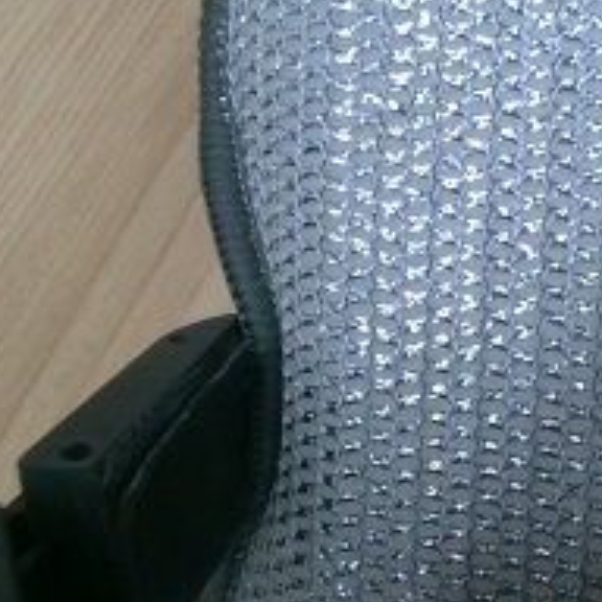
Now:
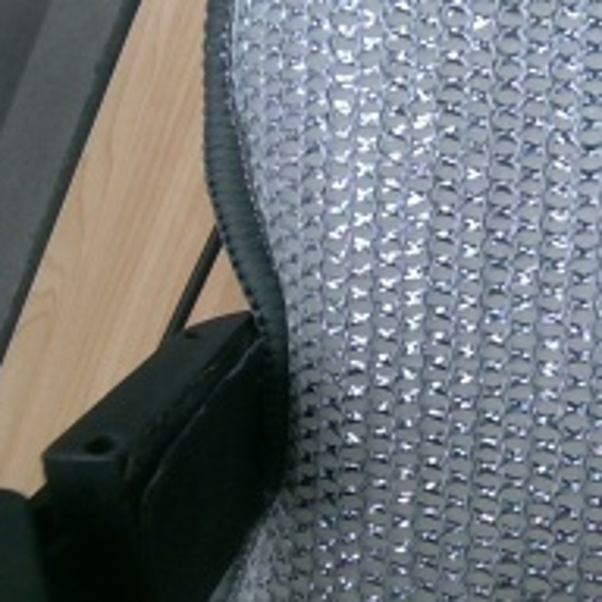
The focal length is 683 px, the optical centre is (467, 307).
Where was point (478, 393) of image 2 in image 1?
moved
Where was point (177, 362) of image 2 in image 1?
on the gripper
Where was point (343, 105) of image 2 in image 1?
moved
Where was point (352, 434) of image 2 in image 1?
moved
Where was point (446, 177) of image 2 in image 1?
moved
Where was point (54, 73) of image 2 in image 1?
out of view
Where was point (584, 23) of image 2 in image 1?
moved
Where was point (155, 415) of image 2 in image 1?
on the gripper
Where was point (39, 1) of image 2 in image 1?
out of view
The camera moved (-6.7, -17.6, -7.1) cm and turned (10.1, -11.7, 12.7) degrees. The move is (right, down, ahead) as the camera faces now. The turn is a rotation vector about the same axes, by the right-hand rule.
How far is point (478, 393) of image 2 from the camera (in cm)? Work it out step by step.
Match in image 1: it moved, so can't triangulate
Depth by eye ≈ 7.9 cm
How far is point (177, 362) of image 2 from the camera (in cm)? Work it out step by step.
Match in image 1: it moves with the camera, so can't triangulate
Depth by eye ≈ 7.7 cm
